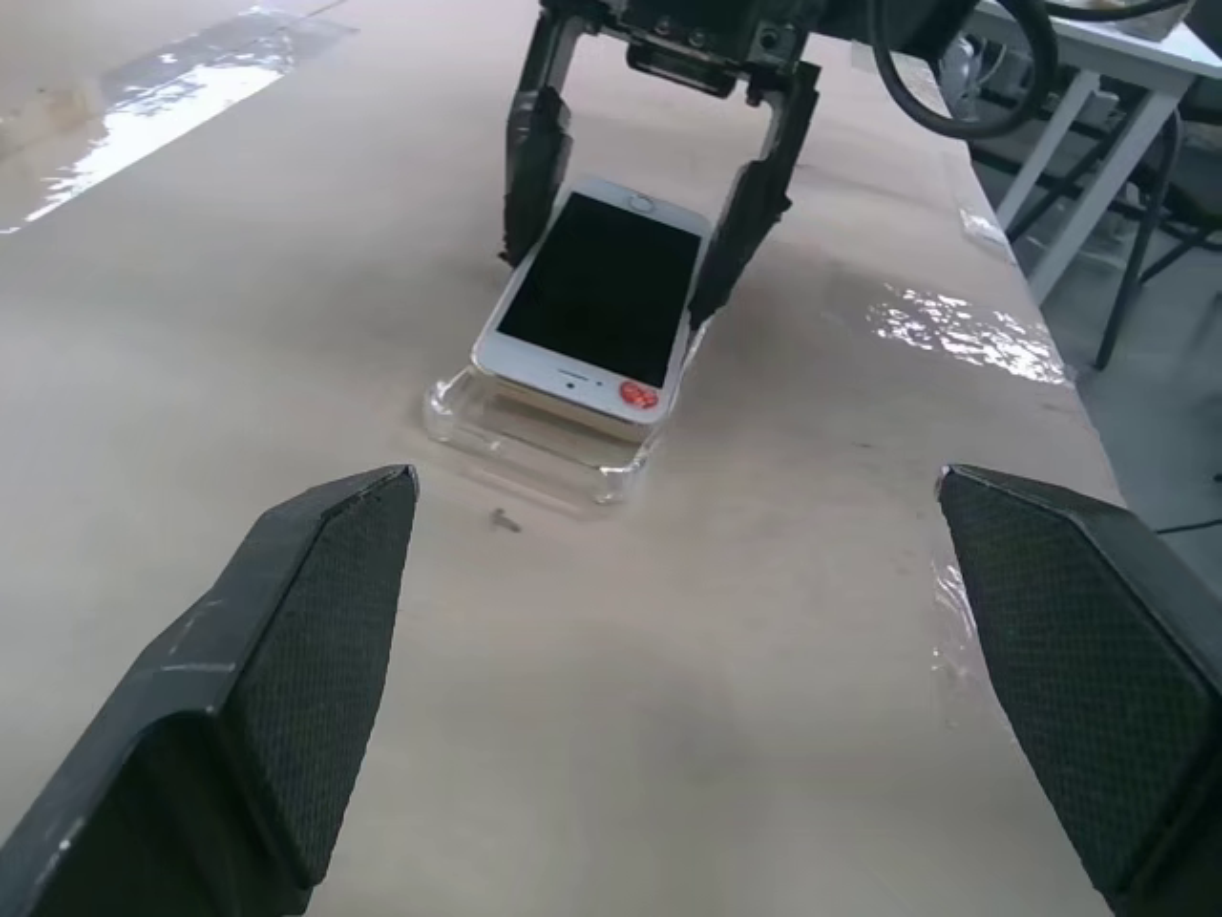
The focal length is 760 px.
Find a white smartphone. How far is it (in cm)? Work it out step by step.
Position in the image: (587, 329)
Edges: (519, 268), (688, 328)
Size in the image = √((688 - 519)² + (328 - 268)²) = 179 px
Actual size ≈ 5.3 cm
Distance from the camera = focal length · actual size / size in the image = 760 · 5.3 / 179 = 22.5 cm
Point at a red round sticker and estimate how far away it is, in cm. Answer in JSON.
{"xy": [634, 392], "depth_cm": 19.8}
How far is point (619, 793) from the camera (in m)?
0.131
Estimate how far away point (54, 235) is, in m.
0.224
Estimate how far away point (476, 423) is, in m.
0.200
